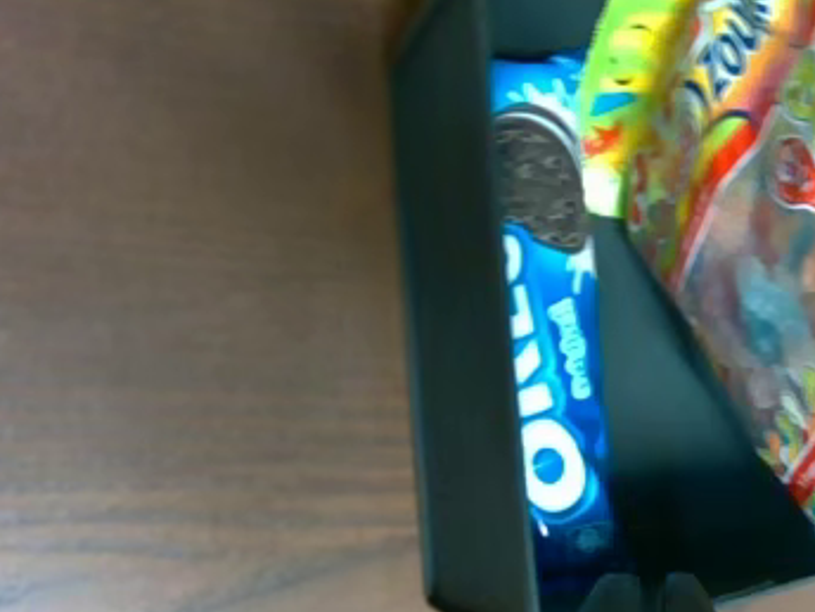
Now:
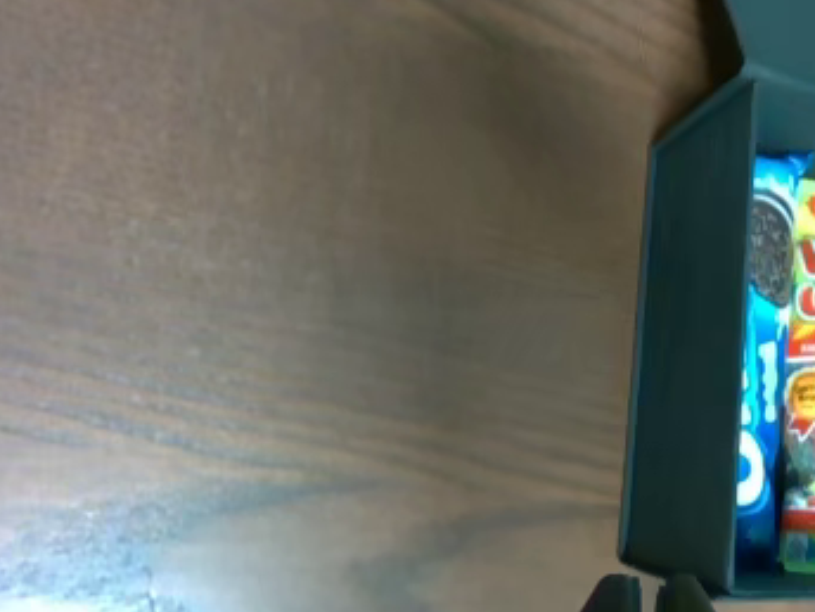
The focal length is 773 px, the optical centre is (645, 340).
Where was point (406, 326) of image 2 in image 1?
[59, 364]
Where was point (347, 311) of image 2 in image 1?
out of view
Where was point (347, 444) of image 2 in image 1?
out of view
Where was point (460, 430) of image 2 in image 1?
[172, 489]
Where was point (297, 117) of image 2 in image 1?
out of view
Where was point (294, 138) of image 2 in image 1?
out of view
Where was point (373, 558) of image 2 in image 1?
out of view
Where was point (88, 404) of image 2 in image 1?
out of view
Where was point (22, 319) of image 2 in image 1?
out of view
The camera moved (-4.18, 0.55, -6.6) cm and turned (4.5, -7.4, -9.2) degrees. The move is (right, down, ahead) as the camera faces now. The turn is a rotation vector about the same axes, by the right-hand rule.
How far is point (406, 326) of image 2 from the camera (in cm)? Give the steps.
In image 1: (59, 364)
Lens distortion: too large to triangulate
Depth ≈ 29.2 cm
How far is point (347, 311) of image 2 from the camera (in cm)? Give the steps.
In image 1: out of view, so can't triangulate
Depth ≈ 28.4 cm
